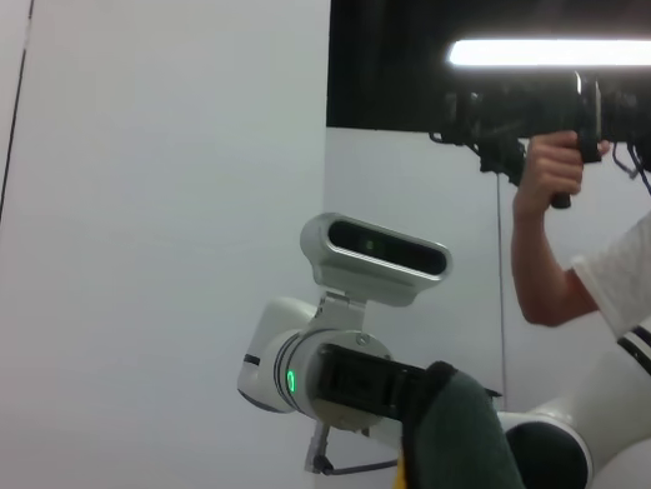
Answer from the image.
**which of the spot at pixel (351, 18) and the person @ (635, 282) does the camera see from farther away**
The spot at pixel (351, 18) sits farther back.

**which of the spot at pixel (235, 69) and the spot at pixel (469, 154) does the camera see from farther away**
The spot at pixel (469, 154) sits farther back.

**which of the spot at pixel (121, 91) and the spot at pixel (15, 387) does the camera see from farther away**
The spot at pixel (121, 91) sits farther back.

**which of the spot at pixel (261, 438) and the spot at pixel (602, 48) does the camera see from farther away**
The spot at pixel (602, 48) sits farther back.

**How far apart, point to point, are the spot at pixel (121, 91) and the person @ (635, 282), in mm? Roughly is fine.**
Roughly 783 mm in a straight line.

